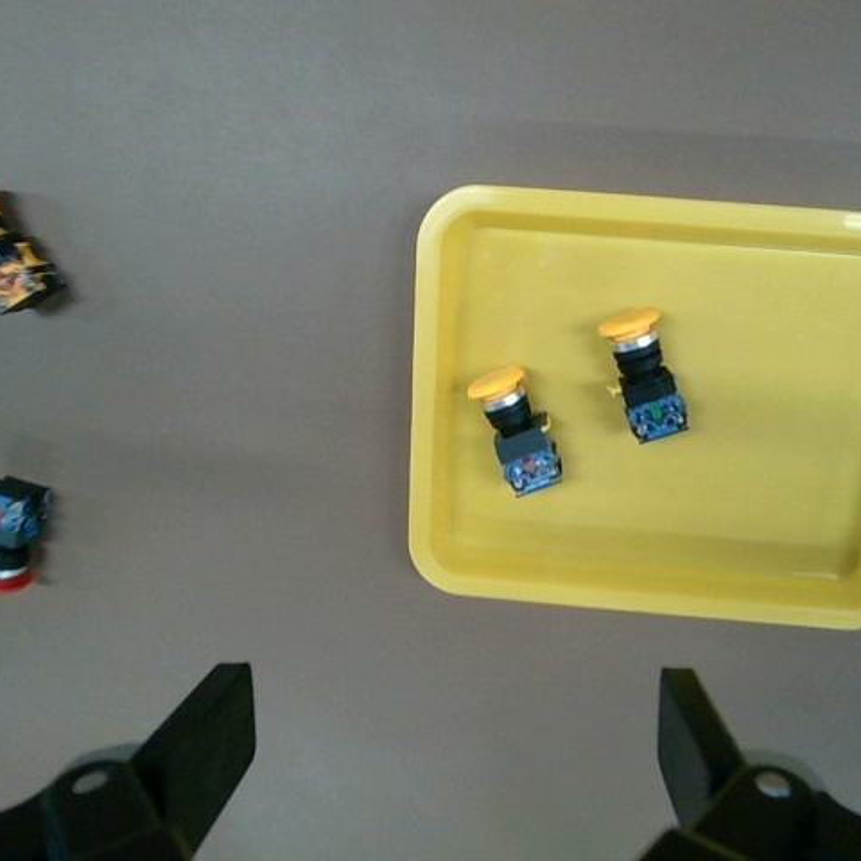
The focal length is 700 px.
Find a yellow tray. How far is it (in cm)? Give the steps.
Position in the image: (818, 327)
Edges: (676, 615), (708, 202)
Size in the image = sqrt((708 - 676)^2 + (615 - 202)^2) = 414 px
Physical size ≈ 26.7 cm
Depth = focal length * physical size / size in the image = 700 * 26.7 / 414 = 45.1 cm
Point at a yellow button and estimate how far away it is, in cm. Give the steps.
Position in the image: (632, 323)
Edges: (600, 332), (659, 317)
Size in the image = sqrt((659 - 600)^2 + (332 - 317)^2) = 61 px
Physical size ≈ 3.6 cm
Depth = focal length * physical size / size in the image = 700 * 3.6 / 61 = 41.3 cm
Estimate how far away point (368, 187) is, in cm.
43.2
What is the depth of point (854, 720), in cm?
51.0
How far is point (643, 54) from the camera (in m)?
0.401
